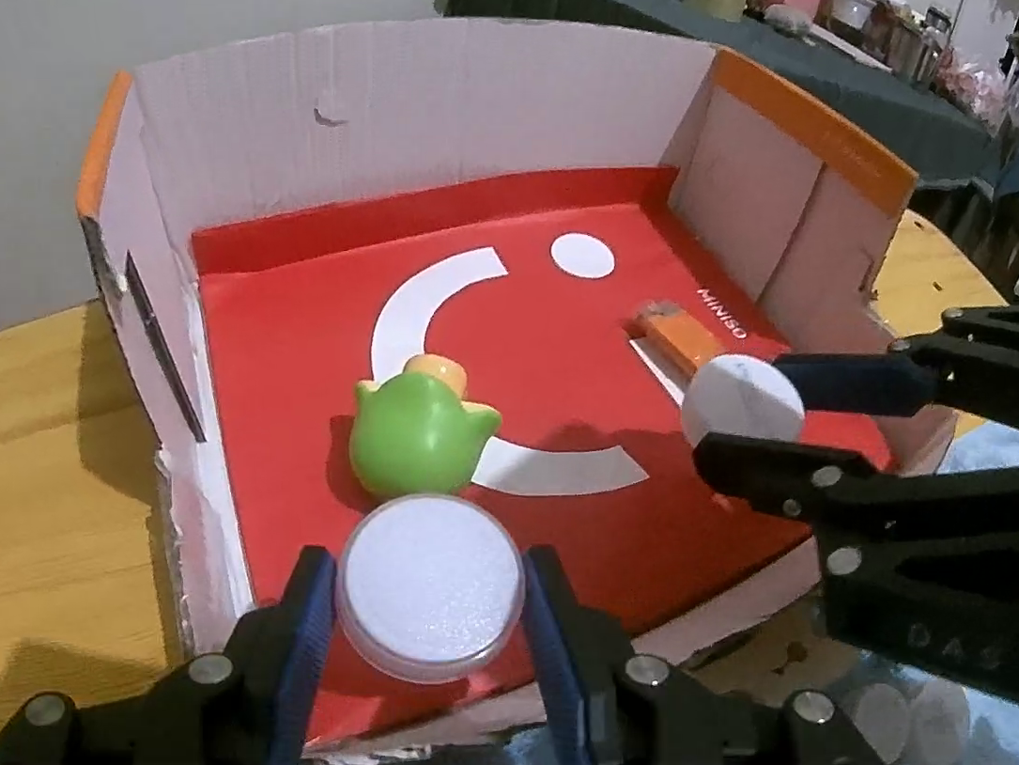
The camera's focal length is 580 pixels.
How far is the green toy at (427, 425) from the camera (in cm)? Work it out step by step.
Real size ≈ 4.6 cm
Opposite edges: (350, 432), (501, 419)
Size in pixels = sqrt((501 - 350)^2 + (432 - 419)^2) = 152 px
Distance = focal length * real size / size in pixels = 580 * 4.6 / 152 = 17.6 cm
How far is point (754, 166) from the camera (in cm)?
23.6
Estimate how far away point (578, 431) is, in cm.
20.6
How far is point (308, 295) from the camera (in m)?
0.241
